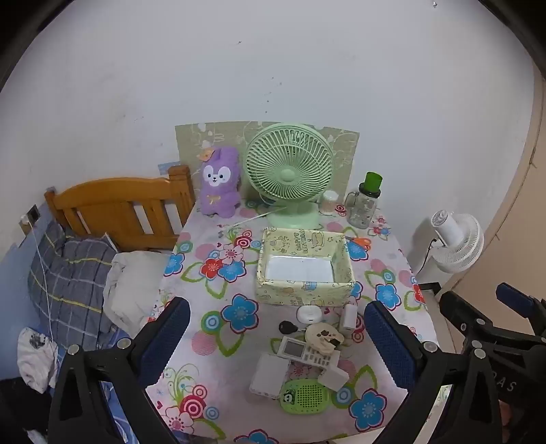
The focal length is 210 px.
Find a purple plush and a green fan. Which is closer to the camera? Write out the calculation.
Purple plush: pixel (220, 171), depth: about 60.3 cm
Green fan: pixel (289, 161), depth: about 43.3 cm
Compare the depths: 43.3 < 60.3
Answer: green fan
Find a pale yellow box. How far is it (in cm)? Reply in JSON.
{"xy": [277, 241], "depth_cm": 51.9}
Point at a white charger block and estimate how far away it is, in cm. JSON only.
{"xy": [272, 369], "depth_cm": 32.8}
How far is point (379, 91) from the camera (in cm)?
47.4
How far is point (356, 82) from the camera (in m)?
0.462
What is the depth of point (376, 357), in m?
0.366
